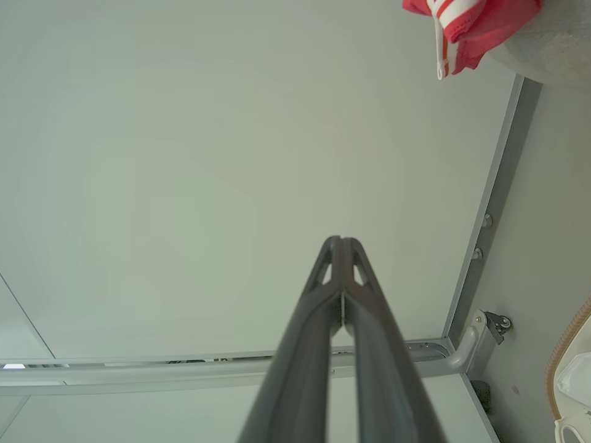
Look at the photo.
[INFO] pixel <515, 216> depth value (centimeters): 70
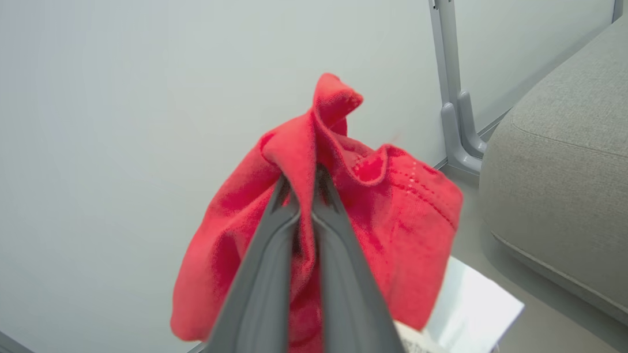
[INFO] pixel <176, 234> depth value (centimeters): 53
